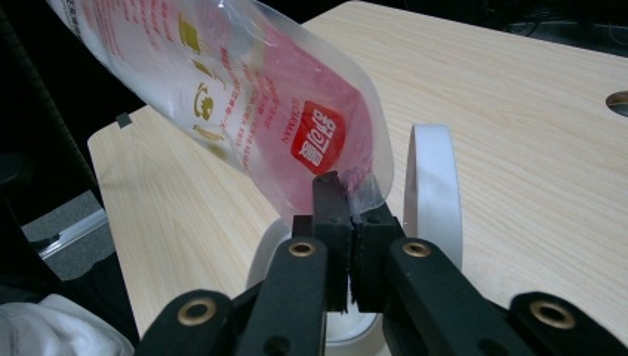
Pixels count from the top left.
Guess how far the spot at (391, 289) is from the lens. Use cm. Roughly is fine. 7 cm
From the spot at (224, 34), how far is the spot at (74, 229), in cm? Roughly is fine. 151 cm
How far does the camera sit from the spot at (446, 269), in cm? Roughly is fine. 6 cm
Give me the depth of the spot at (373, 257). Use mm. 79 mm
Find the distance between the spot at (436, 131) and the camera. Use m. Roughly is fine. 0.11 m
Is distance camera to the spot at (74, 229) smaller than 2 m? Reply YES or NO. YES
